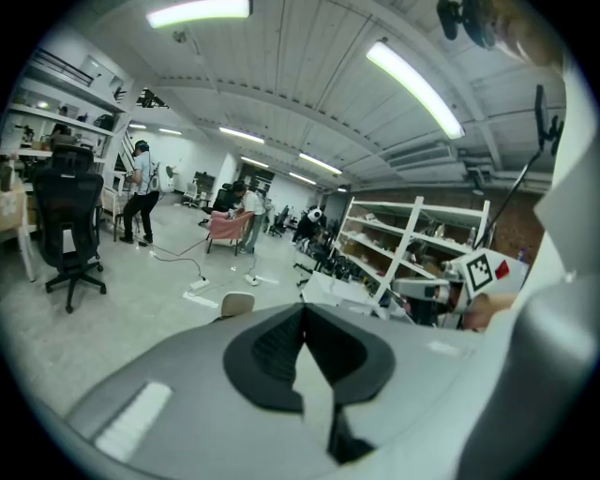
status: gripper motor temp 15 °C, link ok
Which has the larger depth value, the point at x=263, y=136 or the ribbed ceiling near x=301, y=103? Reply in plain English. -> The point at x=263, y=136, by depth.
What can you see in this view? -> A workshop with white shelving, an office chair, a reddish chair, several people, cables on the floor, ceiling lights and a black-and-white square marker.
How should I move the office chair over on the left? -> Hold it by the backrest and roll it slowly on its casters, keeping clear of the floor cables.
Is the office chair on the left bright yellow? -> No, it's black.
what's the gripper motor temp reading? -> 15 °C
